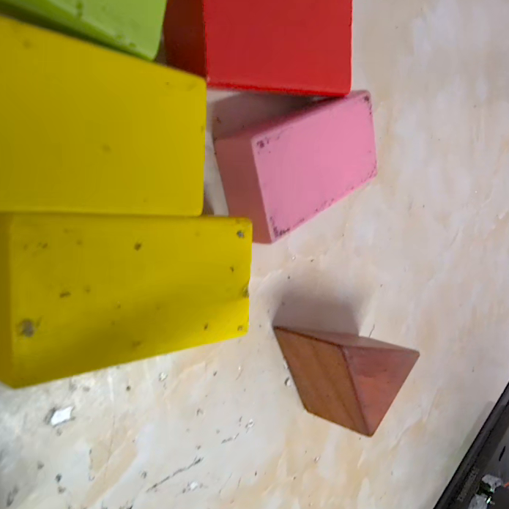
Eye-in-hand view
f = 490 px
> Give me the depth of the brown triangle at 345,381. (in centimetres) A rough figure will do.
Roughly 16cm from the viewpoint.
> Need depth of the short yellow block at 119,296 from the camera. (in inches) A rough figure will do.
I'd estimate 4in.
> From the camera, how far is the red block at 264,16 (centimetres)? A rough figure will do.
Depth: 12cm.
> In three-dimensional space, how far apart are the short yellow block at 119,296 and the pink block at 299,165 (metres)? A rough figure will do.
I'd say 0.06m.
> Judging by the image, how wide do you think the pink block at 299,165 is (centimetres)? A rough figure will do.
Best guess: 3cm.
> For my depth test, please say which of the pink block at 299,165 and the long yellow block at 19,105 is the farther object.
The pink block is farther.
